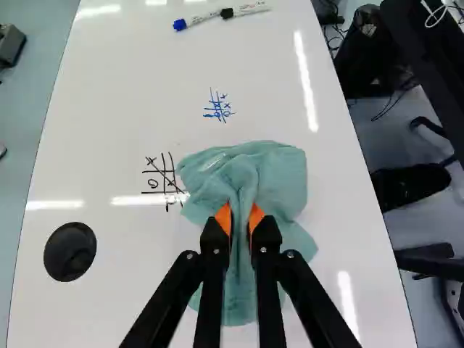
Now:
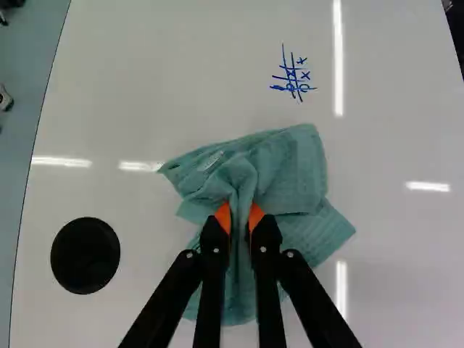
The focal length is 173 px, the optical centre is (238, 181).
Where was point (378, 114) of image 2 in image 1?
[280, 125]
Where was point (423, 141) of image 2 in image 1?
[314, 138]
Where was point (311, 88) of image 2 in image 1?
[231, 113]
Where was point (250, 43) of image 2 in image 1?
[187, 88]
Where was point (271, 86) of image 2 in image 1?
[204, 115]
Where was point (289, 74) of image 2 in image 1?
[216, 105]
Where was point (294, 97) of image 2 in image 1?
[220, 120]
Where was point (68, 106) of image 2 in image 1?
[57, 144]
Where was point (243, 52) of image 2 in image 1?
[183, 95]
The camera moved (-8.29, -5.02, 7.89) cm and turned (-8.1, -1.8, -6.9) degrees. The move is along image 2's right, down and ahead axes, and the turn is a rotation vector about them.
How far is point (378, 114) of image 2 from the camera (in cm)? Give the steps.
Match in image 1: (280, 125)
Lens distortion: small
Corrected for the turn = (280, 125) rotated by (8.1, 1.8, 6.9) degrees = (297, 102)
Disparity in x = 297 - 378 = -81 px
Pixels from centre = 297 - 238 = 59 px
Depth = (focal length * move right - pixels from centre * move ahead) / disparity = (173 * (-8.29) - 59 * 7.89) / (-81) = (-1434.17 - 465.51) / (-81) = -1899.68 / (-81) = 23.5 cm
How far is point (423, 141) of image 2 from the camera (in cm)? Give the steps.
Match in image 1: (314, 138)
Lens distortion: too large to triangulate
Depth ~ 22.0 cm
